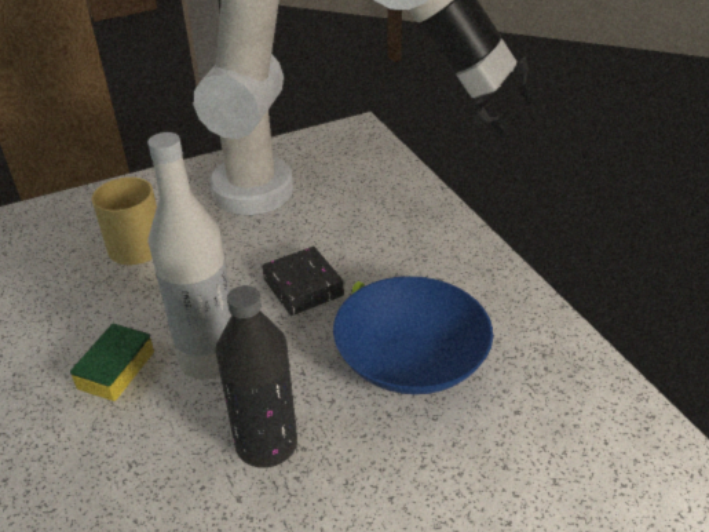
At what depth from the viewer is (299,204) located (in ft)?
3.742

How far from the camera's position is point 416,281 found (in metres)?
0.927

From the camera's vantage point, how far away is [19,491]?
756 millimetres

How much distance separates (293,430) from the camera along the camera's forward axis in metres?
0.774

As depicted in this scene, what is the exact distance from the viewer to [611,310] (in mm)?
2069

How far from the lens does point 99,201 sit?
1.026 m

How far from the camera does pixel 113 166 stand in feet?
8.091

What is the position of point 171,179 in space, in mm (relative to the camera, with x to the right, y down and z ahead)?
(-179, -84, 718)

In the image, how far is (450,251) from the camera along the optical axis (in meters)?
1.045

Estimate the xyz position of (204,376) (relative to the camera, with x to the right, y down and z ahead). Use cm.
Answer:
(-17.7, 13.1, 86.8)

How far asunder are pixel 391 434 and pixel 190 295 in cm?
26.4

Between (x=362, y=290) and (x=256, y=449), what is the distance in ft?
0.816

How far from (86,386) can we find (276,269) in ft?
0.921

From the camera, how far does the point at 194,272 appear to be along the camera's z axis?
76.7cm

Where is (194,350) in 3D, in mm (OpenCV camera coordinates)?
(-183, 97, 839)

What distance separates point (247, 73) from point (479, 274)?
41.4 cm
